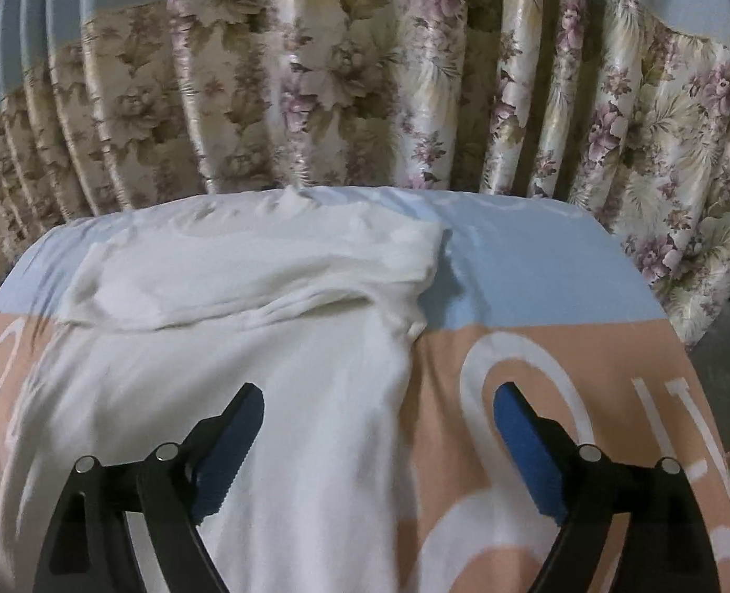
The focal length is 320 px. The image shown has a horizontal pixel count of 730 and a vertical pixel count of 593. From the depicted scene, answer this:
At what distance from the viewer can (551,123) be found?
1.399 ft

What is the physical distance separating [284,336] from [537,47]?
1.765 ft

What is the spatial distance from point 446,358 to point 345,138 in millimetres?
466

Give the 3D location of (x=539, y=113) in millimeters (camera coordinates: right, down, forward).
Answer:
(300, -320, 436)

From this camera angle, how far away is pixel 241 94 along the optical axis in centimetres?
50.9

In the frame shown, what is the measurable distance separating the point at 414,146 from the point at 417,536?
531mm

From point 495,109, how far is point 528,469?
21.45 inches

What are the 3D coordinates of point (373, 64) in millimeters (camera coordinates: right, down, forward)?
(11, -414, 469)

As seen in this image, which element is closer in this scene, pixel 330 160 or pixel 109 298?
pixel 109 298

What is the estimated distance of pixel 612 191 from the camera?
516mm

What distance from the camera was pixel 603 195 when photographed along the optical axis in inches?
18.50

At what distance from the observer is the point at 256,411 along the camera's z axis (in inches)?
4.13

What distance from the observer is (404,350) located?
0.22m

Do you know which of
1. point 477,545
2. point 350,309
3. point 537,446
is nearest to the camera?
point 537,446

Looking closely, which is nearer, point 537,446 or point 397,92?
point 537,446

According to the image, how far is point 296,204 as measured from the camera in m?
0.37

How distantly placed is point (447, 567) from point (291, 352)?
0.18 metres

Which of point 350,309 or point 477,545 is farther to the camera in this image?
point 350,309

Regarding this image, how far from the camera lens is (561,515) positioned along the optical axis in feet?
0.18

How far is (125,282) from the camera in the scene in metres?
0.29

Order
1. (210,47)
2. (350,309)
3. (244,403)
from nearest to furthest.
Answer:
(244,403), (350,309), (210,47)

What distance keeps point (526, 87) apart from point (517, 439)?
0.52m

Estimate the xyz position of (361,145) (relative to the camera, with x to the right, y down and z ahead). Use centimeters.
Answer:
(-0.8, -29.2, 57.9)
